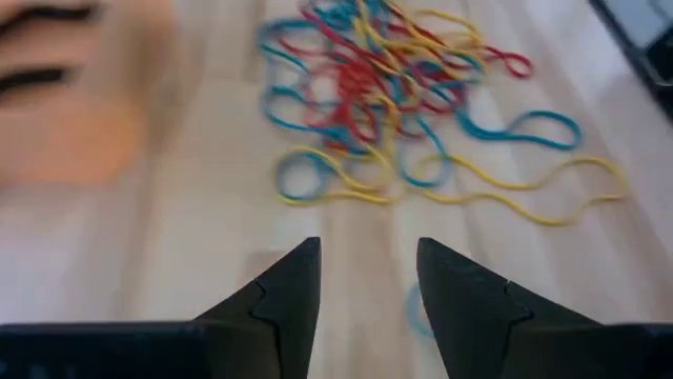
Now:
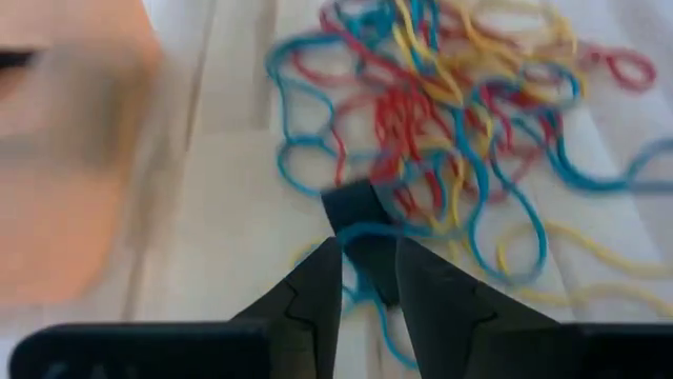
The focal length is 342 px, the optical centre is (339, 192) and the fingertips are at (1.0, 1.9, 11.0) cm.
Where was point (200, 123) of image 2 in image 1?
[204, 72]
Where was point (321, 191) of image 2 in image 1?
[294, 124]
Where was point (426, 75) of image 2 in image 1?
[376, 54]
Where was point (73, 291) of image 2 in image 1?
[100, 179]
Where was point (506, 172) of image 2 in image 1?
[426, 122]
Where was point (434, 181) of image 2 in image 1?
[375, 122]
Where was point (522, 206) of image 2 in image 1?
[435, 144]
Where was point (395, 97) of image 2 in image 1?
[352, 67]
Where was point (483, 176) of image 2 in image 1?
[409, 121]
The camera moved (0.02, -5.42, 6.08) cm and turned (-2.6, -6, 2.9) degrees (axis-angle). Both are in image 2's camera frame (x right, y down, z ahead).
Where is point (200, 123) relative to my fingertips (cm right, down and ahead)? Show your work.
In image 1: (204, 72)
Lens distortion: small
With the camera's turn undone = (204, 72) rotated by (2.6, 6, -2.9) degrees = (236, 65)
Disparity in y = 65 - 123 = -58 px
Pixels from centre = 65 - 192 = -127 px
Depth = (focal length * move down - pixels from centre * move ahead) / disparity = (342 * (-5.42) - (-127) * 6.08) / (-58) = (-1853.64 - (-772.16)) / (-58) = -1081.48 / (-58) = 18.6 cm
Right of the camera = (x - centre x) * depth / focal length = (200 - 339) * 18.6 / 342 = -7.6 cm
Down from the camera = (y - centre y) * depth / focal length = (123 - 192) * 18.6 / 342 = -3.8 cm
Offset = (right, down, depth) - fingertips = (-7.6, -3.8, 18.6) - (1.0, 1.9, 11.0) = (-8.6, -5.7, 7.6) cm
Would closing now pinch that exact spot? no
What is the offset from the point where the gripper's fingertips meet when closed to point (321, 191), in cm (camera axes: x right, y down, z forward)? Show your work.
In image 1: (294, 124)
Lens distortion: small
With the camera's turn undone = (294, 124) rotated by (2.6, 6, -2.9) degrees = (326, 110)
Disparity in y = 110 - 191 = -81 px
Pixels from centre = 110 - 192 = -82 px
Depth = (focal length * move down - pixels from centre * move ahead) / disparity = (342 * (-5.42) - (-82) * 6.08) / (-81) = (-1853.64 - (-498.56)) / (-81) = -1355.08 / (-81) = 16.7 cm
Right of the camera = (x - centre x) * depth / focal length = (321 - 339) * 16.7 / 342 = -0.9 cm
Down from the camera = (y - centre y) * depth / focal length = (191 - 192) * 16.7 / 342 = 0.0 cm
Offset = (right, down, depth) - fingertips = (-0.9, 0.0, 16.7) - (1.0, 1.9, 11.0) = (-1.9, -1.9, 5.7) cm
Would closing now pinch that exact spot? no
